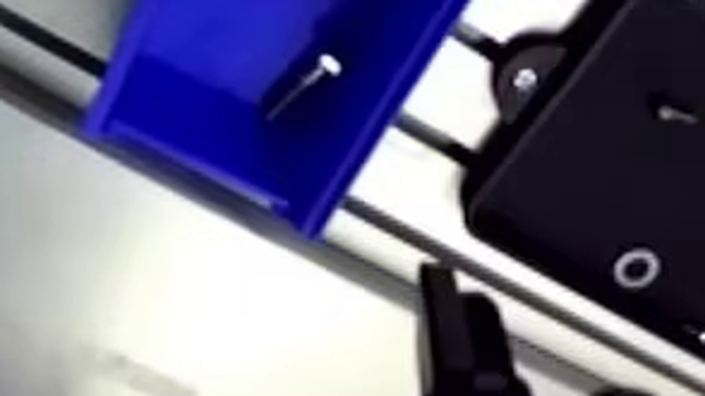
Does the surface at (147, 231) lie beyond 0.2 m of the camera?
yep
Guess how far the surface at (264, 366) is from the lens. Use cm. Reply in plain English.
The camera sees the surface at (264, 366) at a depth of 47.5 cm.
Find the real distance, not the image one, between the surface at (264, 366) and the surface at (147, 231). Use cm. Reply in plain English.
The distance of the surface at (264, 366) from the surface at (147, 231) is about 9.8 cm.
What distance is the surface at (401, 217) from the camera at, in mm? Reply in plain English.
Looking through the camera, the surface at (401, 217) is about 440 mm away.
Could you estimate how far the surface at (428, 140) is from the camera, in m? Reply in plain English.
Measured from the camera, the surface at (428, 140) is 0.425 m away.
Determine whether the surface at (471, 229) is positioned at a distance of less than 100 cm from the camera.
yep
